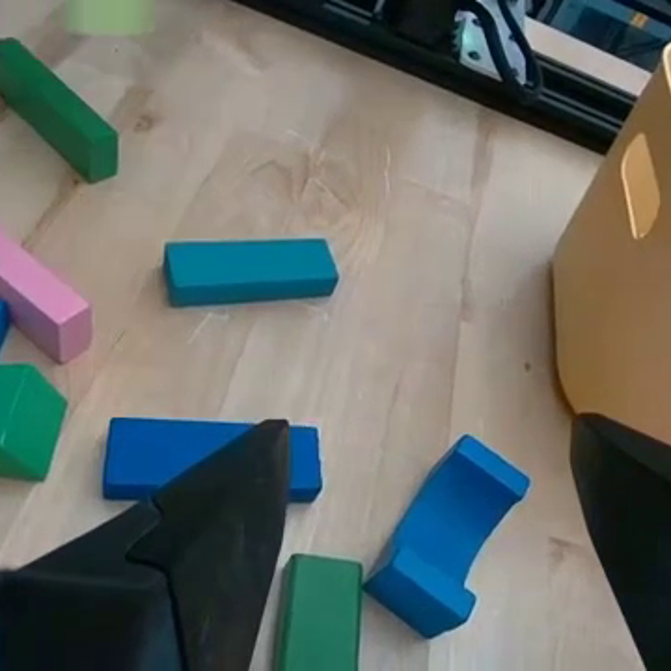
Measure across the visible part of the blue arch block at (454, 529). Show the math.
Actual size ≈ 6.4 cm
Opposite edges: (406, 620), (495, 455)
Size in pixels = √((495 − 406)² + (620 − 455)²) = 187 px
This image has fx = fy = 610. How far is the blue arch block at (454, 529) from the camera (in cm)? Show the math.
Depth = focal length × actual size ÷ size in pixels = 610 × 6.4 ÷ 187 = 20.9 cm
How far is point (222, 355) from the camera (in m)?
0.24
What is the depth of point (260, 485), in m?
0.09
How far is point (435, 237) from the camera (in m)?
0.33
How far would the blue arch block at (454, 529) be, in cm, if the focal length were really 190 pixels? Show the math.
Depth = focal length × actual size ÷ size in pixels = 190 × 6.4 ÷ 187 = 6.5 cm
